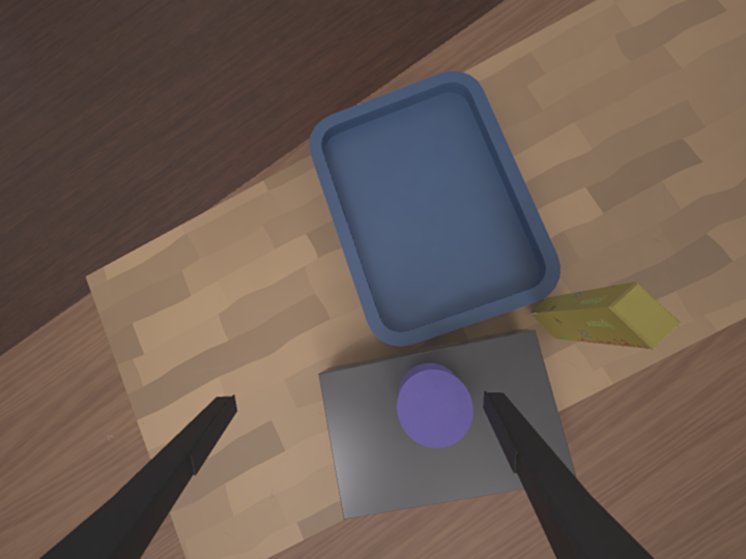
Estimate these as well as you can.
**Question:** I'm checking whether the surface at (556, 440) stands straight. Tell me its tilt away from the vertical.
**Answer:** 90°.

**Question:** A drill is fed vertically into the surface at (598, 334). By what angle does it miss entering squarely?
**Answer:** 90°.

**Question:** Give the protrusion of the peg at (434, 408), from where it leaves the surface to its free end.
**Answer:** 2.3 cm.

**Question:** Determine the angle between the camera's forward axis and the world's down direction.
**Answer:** 10°.

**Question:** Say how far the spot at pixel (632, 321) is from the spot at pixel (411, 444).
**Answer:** 10.8 cm.

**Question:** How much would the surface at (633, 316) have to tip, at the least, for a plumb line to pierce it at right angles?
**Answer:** 0°.

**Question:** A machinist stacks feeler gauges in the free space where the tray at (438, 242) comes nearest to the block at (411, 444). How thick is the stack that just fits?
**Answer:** 0.4 cm.

